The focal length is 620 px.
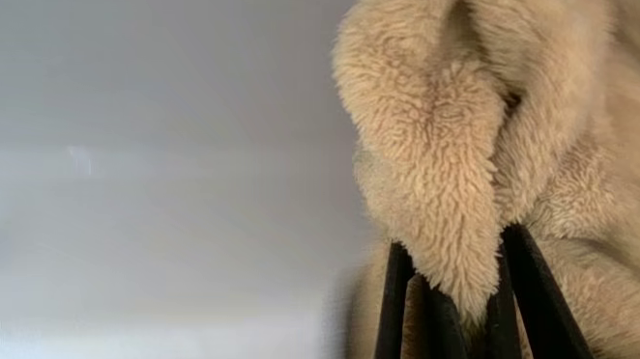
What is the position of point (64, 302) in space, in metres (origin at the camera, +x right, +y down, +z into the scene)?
(-0.106, 0.052, 0.275)

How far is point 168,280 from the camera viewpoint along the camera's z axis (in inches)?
10.72

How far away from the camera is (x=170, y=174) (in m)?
0.277

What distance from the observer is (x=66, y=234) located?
0.279 metres

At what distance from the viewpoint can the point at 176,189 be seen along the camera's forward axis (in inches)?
10.89

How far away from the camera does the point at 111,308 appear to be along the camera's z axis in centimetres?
27.3

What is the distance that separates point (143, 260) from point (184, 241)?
0.061 feet

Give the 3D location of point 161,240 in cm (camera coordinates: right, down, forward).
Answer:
(-6.6, 2.7, 27.5)

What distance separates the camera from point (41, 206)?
0.925 feet

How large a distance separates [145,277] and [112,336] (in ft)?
0.092

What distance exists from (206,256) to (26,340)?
82mm

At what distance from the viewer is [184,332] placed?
0.267m

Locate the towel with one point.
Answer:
(559,215)

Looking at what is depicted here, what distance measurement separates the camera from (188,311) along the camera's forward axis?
0.883ft
